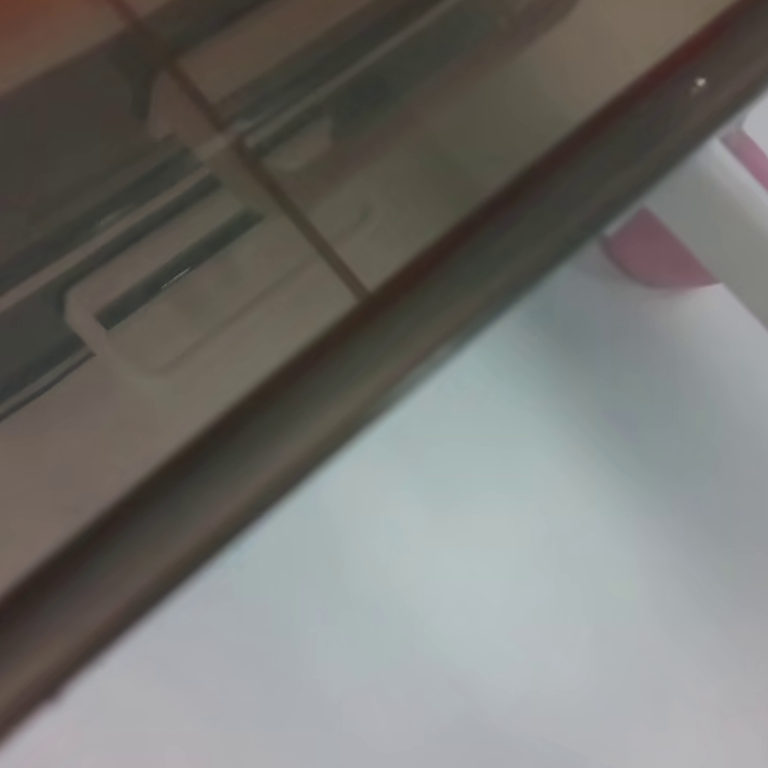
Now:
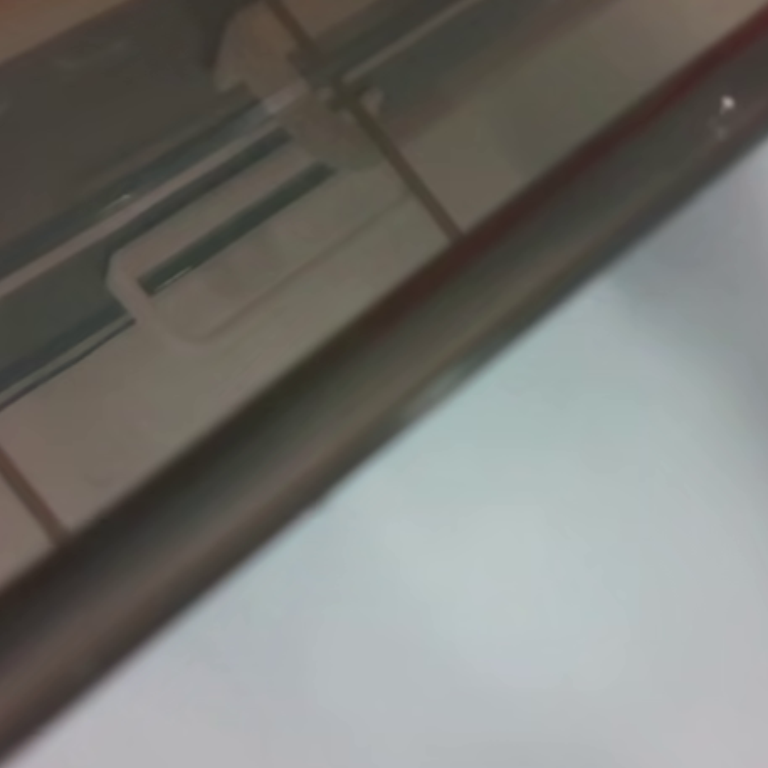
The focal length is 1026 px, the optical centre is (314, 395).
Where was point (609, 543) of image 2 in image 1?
[577, 550]
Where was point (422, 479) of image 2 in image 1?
[390, 495]
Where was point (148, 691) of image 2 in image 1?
[124, 716]
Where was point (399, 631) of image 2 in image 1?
[371, 646]
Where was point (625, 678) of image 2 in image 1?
[598, 683]
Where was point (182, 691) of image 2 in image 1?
[157, 715]
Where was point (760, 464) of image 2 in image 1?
[726, 466]
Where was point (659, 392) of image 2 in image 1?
[623, 398]
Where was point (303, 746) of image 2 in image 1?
[280, 765]
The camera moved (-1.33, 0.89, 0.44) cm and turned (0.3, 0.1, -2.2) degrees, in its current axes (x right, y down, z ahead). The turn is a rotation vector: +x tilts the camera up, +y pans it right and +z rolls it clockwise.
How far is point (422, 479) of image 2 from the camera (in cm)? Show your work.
In image 1: (390, 495)
Lens distortion: small
Corrected for the turn = (390, 495) rotated by (-0.3, -0.1, 2.2) degrees = (384, 503)
Disparity in x = 384 - 422 = -38 px
Pixels from centre = 384 - 314 = 70 px
Depth = (focal length × move right - pixels from centre × move ahead) / disparity = (1026 × (-1.33) - 70 × 0.44) / (-38) = (-1364.58 - 30.8) / (-38) = -1395.38 / (-38) = 36.7 cm
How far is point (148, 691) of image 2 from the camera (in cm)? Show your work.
In image 1: (124, 716)
Lens distortion: small
Corrected for the turn = (124, 716) rotated by (-0.3, -0.1, 2.2) degrees = (110, 714)
Disparity in x = 110 - 148 = -38 px
Pixels from centre = 110 - 314 = -204 px
Depth = (focal length × move right - pixels from centre × move ahead) / disparity = (1026 × (-1.33) - (-204) × 0.44) / (-38) = (-1364.58 - (-89.76)) / (-38) = -1274.82 / (-38) = 33.5 cm
